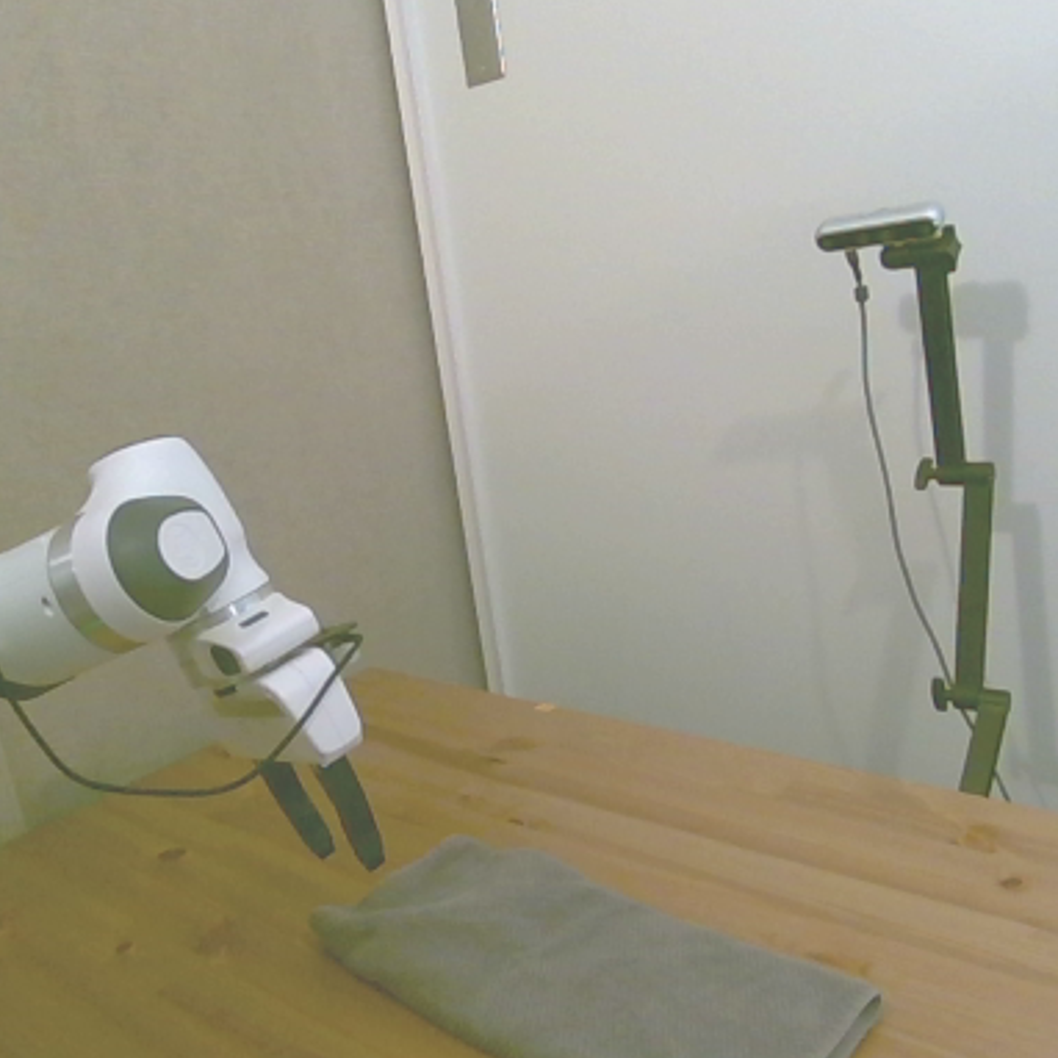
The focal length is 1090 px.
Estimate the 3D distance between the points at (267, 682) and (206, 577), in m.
0.08
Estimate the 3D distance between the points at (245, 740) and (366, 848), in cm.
13.5
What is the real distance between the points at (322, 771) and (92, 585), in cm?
21.1
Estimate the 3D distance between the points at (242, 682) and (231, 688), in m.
0.03
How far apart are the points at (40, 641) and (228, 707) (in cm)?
19.0
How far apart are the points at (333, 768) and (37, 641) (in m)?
0.22
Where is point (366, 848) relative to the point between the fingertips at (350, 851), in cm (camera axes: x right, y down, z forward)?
2.0, -1.4, -4.5
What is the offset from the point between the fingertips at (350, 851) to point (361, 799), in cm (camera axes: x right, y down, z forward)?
1.6, -5.2, -4.9
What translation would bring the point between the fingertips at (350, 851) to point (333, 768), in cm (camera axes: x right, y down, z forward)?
-0.1, -7.8, -6.5
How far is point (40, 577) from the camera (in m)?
0.69
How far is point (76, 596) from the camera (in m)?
0.68
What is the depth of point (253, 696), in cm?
80.4
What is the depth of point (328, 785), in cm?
78.6
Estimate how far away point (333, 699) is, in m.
0.75
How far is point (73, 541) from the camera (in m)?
0.69
